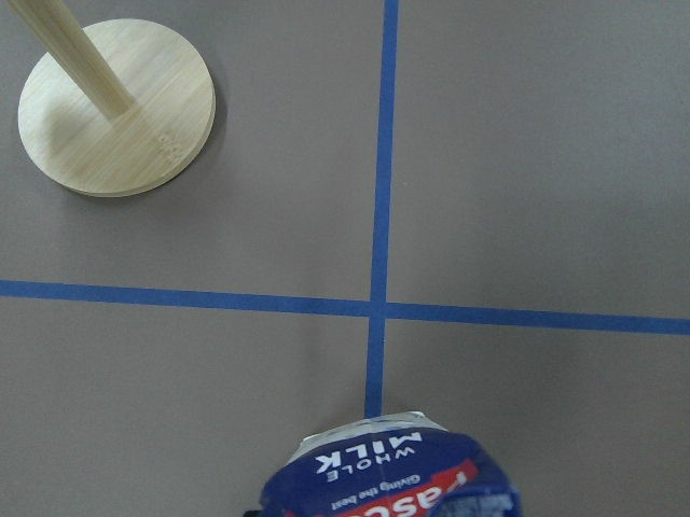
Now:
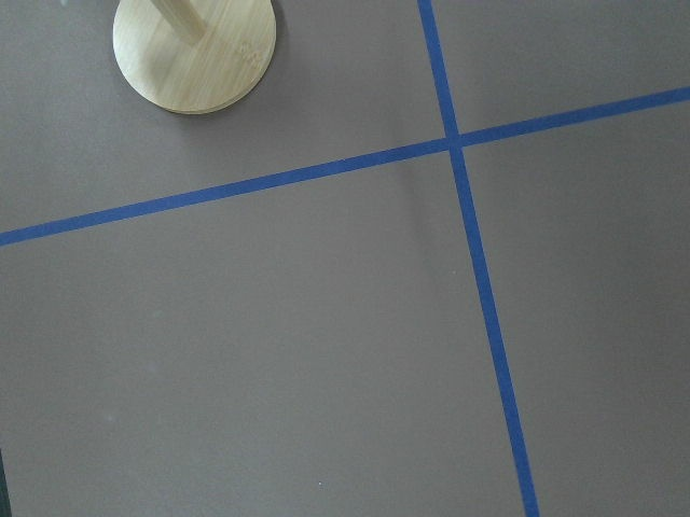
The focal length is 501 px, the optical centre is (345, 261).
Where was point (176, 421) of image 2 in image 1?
out of view
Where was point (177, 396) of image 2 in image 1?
out of view
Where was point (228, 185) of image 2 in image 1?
[94, 287]
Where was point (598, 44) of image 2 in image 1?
[567, 243]
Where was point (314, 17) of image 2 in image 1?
[258, 127]
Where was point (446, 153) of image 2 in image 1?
[366, 320]
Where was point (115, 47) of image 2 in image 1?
[22, 97]
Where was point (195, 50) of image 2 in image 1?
[110, 124]
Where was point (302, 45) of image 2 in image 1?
[236, 153]
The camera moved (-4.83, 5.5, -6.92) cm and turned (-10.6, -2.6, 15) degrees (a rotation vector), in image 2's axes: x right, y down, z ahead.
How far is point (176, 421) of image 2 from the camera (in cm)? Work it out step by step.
Match in image 1: out of view, so can't triangulate
Estimated depth ≈ 38.4 cm
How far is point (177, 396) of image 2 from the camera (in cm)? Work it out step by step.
Match in image 1: out of view, so can't triangulate
Estimated depth ≈ 38.5 cm
